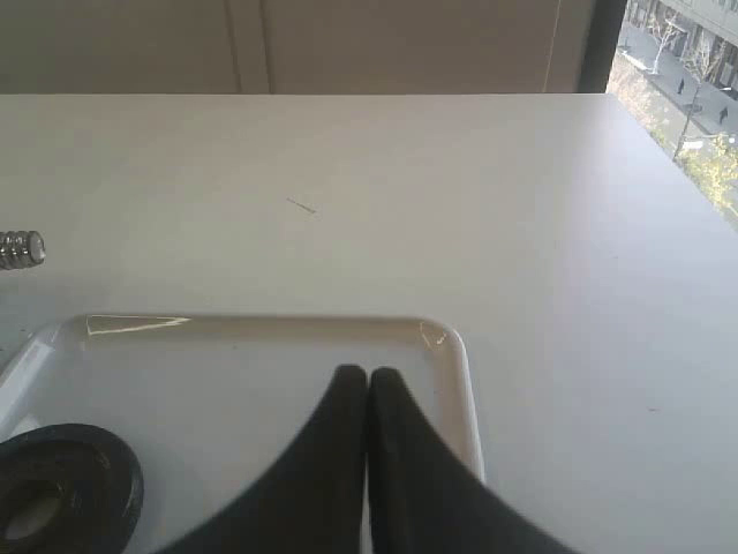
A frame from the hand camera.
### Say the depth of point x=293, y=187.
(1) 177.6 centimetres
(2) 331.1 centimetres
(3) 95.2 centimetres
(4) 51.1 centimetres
4

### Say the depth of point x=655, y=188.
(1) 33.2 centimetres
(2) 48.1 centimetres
2

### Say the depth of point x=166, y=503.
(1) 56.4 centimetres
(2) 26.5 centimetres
2

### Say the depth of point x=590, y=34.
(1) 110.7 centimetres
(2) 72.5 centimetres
2

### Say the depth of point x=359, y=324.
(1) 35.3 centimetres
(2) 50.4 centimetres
1

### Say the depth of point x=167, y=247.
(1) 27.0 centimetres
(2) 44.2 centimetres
2

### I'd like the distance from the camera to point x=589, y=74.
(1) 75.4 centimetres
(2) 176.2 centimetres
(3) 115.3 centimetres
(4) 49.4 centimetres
1

